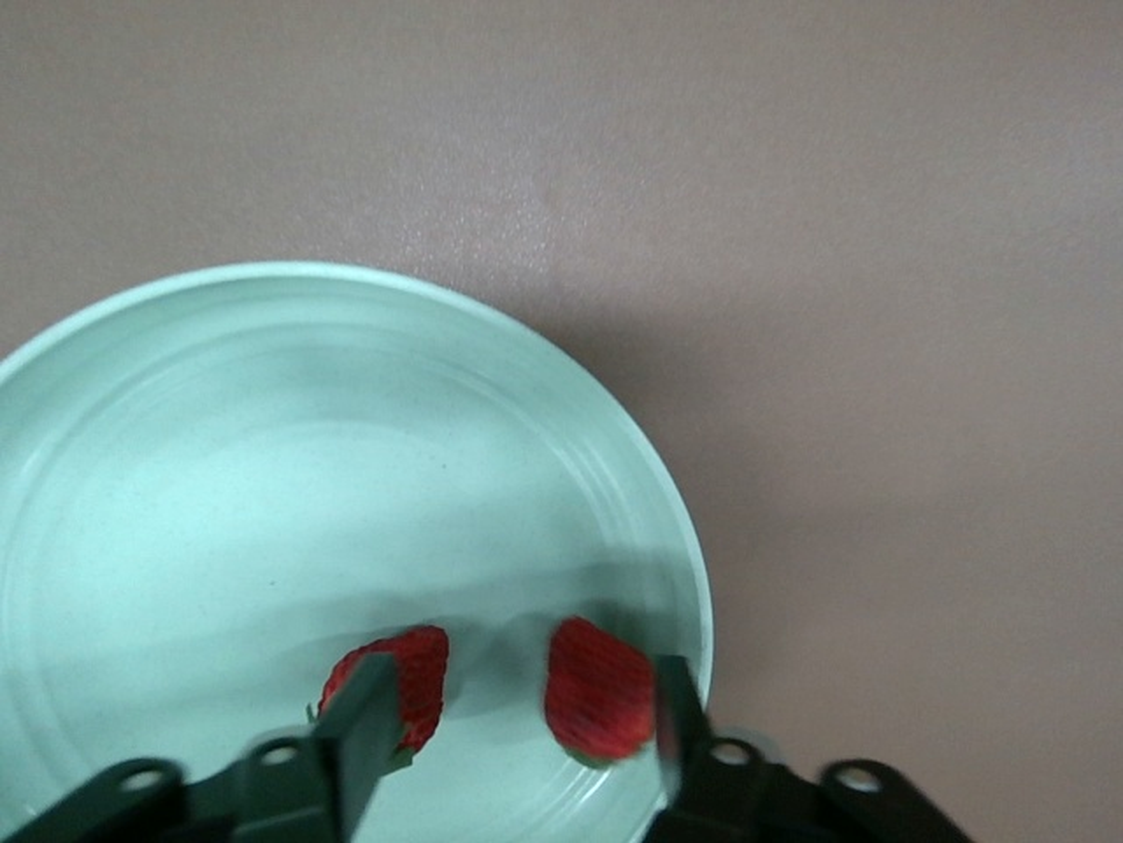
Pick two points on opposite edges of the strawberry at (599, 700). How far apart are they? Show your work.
True span ≈ 3.4 cm
Opposite edges: (599, 629), (599, 766)
Span in the image = 766 − 629 = 137 px
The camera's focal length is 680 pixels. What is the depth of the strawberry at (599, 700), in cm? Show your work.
Distance = focal length × true span ÷ span in the image = 680 × 3.4 ÷ 137 = 16.9 cm
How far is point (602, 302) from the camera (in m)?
0.188
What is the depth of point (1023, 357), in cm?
20.5
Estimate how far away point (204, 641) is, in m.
0.183
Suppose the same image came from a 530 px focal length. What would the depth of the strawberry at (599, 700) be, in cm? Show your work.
Distance = focal length × true span ÷ span in the image = 530 × 3.4 ÷ 137 = 13.2 cm
